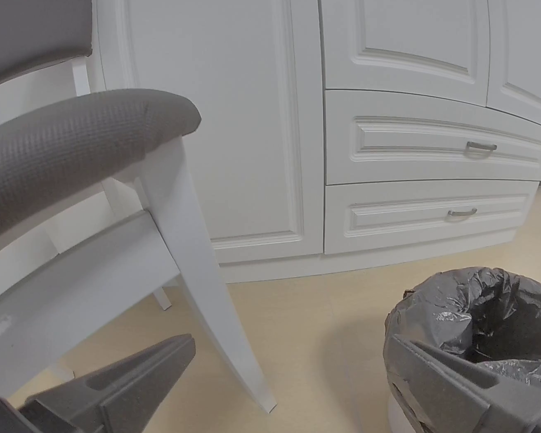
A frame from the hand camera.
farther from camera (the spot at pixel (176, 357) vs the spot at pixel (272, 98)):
The spot at pixel (272, 98)
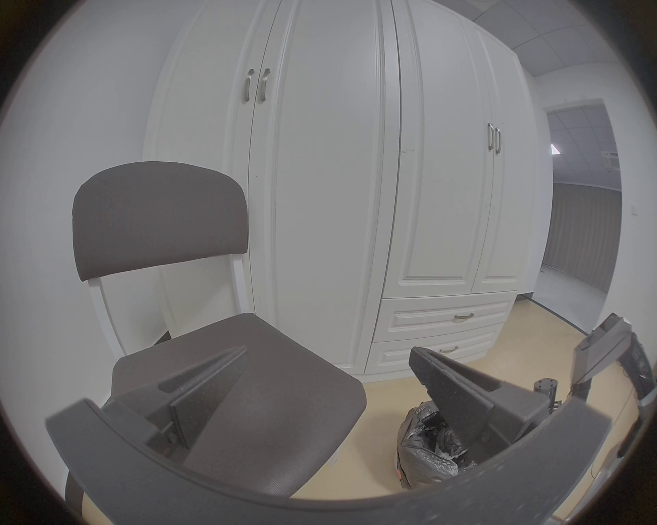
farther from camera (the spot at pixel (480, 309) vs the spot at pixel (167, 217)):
The spot at pixel (480, 309)
